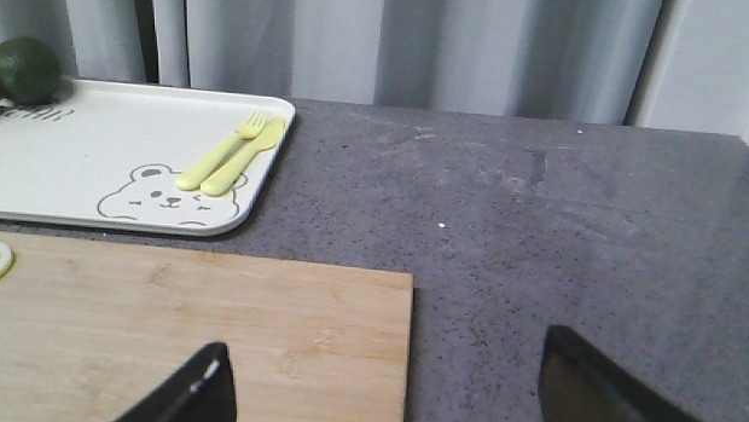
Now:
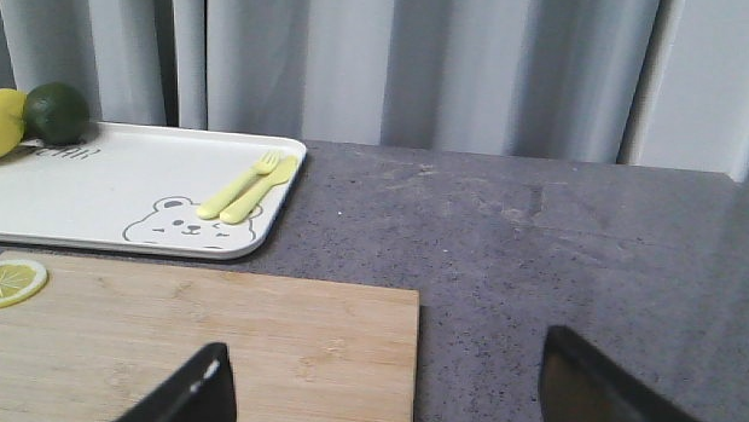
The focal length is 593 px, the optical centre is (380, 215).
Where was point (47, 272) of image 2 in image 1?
[13, 253]
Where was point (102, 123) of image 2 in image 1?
[75, 81]
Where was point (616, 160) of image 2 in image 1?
[625, 119]
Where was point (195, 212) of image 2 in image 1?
[174, 182]
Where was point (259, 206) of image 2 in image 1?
[243, 175]
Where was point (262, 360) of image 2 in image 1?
[243, 354]
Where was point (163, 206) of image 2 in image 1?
[140, 175]
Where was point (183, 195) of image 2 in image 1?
[161, 162]
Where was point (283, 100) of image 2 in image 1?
[270, 55]
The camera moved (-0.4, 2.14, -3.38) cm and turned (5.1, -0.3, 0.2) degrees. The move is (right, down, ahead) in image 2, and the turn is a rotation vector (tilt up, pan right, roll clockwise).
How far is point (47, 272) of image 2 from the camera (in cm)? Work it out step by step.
In image 1: (13, 253)
Lens distortion: small
Corrected for the turn = (13, 253) rotated by (-5.1, 0.3, -0.2) degrees = (14, 308)
Disparity in y = 308 − 272 = 36 px
Pixels from centre = 308 − 215 = 93 px
Depth = (focal length × move down − pixels from centre × move ahead) / disparity = (593 × 2.14 − 93 × (-3.38)) / 36 = (1269.02 − (-314.34)) / 36 = 1583.36 / 36 = 44.0 cm
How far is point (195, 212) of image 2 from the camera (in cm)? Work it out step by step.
In image 1: (174, 182)
Lens distortion: small
Corrected for the turn = (174, 182) rotated by (-5.1, 0.3, -0.2) degrees = (178, 236)
Disparity in y = 236 − 212 = 24 px
Pixels from centre = 236 − 215 = 21 px
Depth = (focal length × move down − pixels from centre × move ahead) / disparity = (593 × 2.14 − 21 × (-3.38)) / 24 = (1269.02 − (-70.98)) / 24 = 1340 / 24 = 55.8 cm
